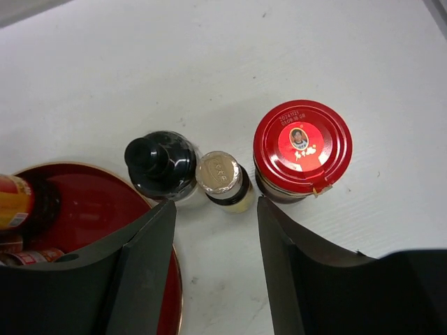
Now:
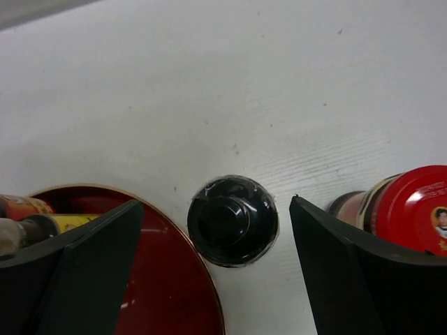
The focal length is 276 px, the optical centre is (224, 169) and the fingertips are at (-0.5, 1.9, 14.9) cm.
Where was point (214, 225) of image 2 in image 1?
[136, 158]
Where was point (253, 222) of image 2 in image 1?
[173, 162]
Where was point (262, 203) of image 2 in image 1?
[181, 147]
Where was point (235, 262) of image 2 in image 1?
[164, 193]
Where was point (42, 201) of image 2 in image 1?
[23, 180]
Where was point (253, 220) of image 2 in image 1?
[172, 160]
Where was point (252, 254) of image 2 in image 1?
[175, 186]
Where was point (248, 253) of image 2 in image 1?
[173, 186]
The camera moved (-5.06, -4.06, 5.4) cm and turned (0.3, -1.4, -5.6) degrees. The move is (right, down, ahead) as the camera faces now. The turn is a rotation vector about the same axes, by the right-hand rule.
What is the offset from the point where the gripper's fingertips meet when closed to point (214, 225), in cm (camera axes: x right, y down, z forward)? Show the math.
Match in image 1: (136, 158)
Lens distortion: small
Without the rotation = (136, 158) rotated by (-0.3, 1.4, 5.6) degrees = (145, 151)
Shift in y = 151 - 225 = -74 px
Pixels from centre = 151 - 169 = -18 px
Depth = (focal length * move down - pixels from centre * move ahead) / shift = (276 * (-4.06) - (-18) * 5.4) / (-74) = (-1120.56 - (-97.2)) / (-74) = -1023.36 / (-74) = 13.8 cm
Right of the camera = (x - centre x) * depth / focal length = (214 - 224) * 13.8 / 276 = -0.5 cm
Down from the camera = (y - centre y) * depth / focal length = (225 - 169) * 13.8 / 276 = 2.8 cm
From the fingertips = (right, down, depth) - fingertips = (-0.5, 2.8, 13.8) - (-0.5, 1.9, 14.9) = (0.0, 0.9, -1.1) cm
Between the fingers? yes
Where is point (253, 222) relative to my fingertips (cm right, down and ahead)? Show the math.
Match in image 1: (173, 162)
Lens distortion: small
Without the rotation = (173, 162) rotated by (-0.3, 1.4, 5.6) degrees = (181, 159)
Shift in x = 181 - 253 = -72 px
Pixels from centre = 181 - 224 = -43 px
Depth = (focal length * move right - pixels from centre * move ahead) / shift = (276 * (-5.06) - (-43) * 5.4) / (-72) = (-1396.56 - (-232.2)) / (-72) = -1164.36 / (-72) = 16.2 cm
Right of the camera = (x - centre x) * depth / focal length = (253 - 224) * 16.2 / 276 = 1.7 cm
Down from the camera = (y - centre y) * depth / focal length = (222 - 169) * 16.2 / 276 = 3.1 cm
From the fingertips = (right, down, depth) - fingertips = (1.7, 3.1, 16.2) - (-0.5, 1.9, 14.9) = (2.2, 1.2, 1.3) cm
Between the fingers? maybe
